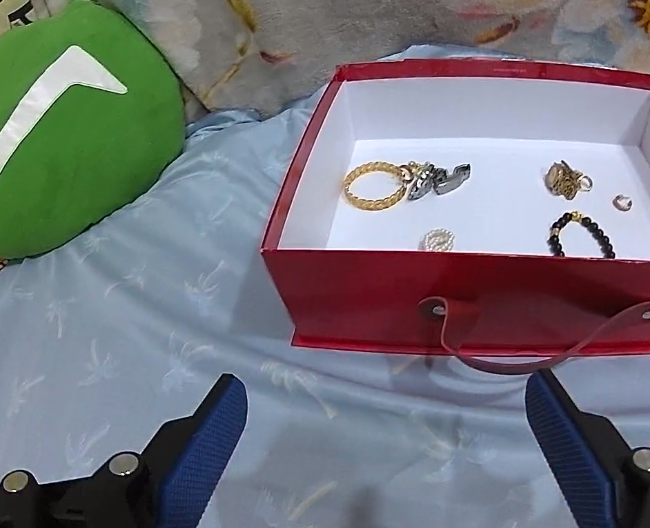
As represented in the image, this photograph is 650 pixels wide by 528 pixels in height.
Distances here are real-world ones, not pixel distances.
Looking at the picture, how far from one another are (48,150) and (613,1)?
0.640 metres

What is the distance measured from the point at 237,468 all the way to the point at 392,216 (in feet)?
0.752

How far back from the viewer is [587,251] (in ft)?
0.930

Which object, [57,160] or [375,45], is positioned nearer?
[57,160]

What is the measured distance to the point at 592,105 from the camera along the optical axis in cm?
33.3

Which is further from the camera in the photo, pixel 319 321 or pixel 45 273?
pixel 45 273

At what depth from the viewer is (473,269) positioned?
0.654 feet

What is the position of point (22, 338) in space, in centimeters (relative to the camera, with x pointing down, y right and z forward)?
(7.1, -29.7, 33.2)

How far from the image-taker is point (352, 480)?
0.210 metres

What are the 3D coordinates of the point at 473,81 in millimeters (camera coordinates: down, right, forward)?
(-172, 134, 353)

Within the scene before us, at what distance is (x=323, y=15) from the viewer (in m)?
0.415

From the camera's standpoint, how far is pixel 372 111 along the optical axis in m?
0.404

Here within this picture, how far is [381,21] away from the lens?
0.415 metres

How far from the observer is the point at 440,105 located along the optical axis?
381mm

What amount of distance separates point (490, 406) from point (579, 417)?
0.149 meters

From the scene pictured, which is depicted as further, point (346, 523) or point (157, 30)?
point (157, 30)

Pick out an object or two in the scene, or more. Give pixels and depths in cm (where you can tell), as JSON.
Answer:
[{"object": "small ring", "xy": [622, 202]}, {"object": "gold bangle", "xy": [373, 186]}, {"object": "green cushion", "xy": [52, 142], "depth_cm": 38.9}, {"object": "tangled gold chain", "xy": [566, 176]}, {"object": "strap handle", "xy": [503, 366], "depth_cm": 22.7}, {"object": "black bead bracelet", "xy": [582, 234]}]

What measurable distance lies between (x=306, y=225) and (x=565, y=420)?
0.765 ft
